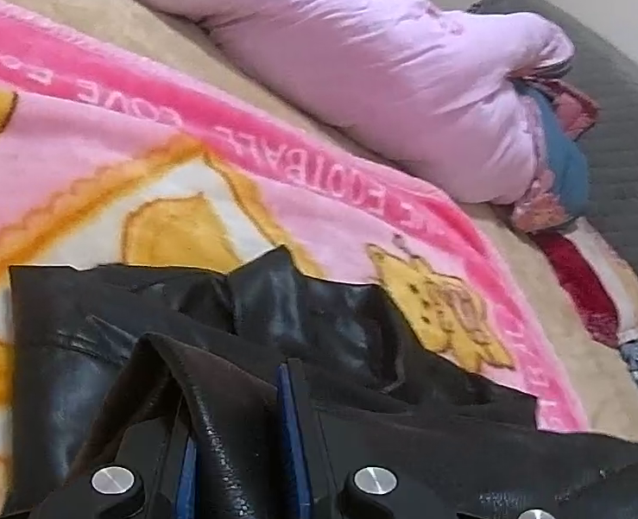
> Is the point at (169,278) located more distant from the camera compared to the point at (113,101)? Answer yes or no.
no
> depth of the rolled lilac duvet at (311,22)
Roughly 75.6 cm from the viewpoint.
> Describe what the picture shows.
A gripper with black and blue jaws is at a dark leather-like garment lying on a pink patterned blanket, with a bundled lilac quilt behind it.
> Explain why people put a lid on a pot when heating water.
A lid traps heat and steam, so the water boils faster and uses less energy.
> Checking: how far is the point at (39,397) from my camera right now?
Approximately 21.0 cm.
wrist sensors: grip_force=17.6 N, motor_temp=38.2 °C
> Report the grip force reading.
17.6 N
> Let me know how far beyond the point at (188,122) the point at (564,51) sits along the viewing direction.
It's 58.0 cm deeper.
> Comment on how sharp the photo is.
The photo is somewhat soft and grainy, with little fine detail.
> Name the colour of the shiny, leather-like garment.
Black
